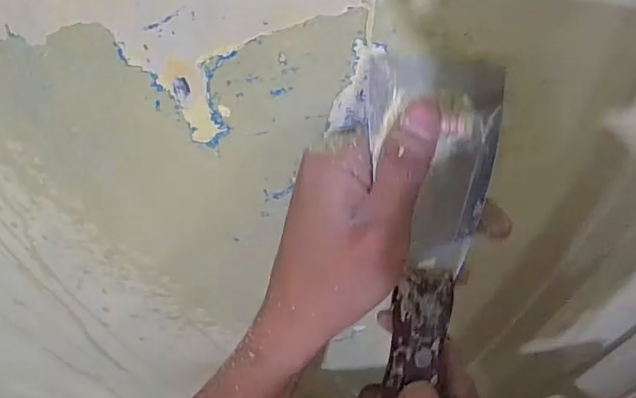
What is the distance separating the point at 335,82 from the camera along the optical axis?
0.694 ft

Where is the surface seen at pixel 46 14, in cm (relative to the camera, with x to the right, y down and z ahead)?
(-11.2, -7.2, 16.9)

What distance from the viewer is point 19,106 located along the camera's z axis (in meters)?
0.21

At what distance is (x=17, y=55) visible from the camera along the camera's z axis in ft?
0.60

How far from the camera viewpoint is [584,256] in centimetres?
37.6

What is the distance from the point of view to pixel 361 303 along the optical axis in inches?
7.89

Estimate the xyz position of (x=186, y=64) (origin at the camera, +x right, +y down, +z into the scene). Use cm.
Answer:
(-5.6, -5.6, 19.7)

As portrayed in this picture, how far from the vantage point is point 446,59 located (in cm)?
20.1

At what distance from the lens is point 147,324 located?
395mm

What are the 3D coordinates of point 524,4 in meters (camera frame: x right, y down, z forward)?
(0.089, -0.080, 0.184)

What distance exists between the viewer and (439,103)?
0.675 feet

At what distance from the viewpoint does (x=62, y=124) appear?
21.8 cm
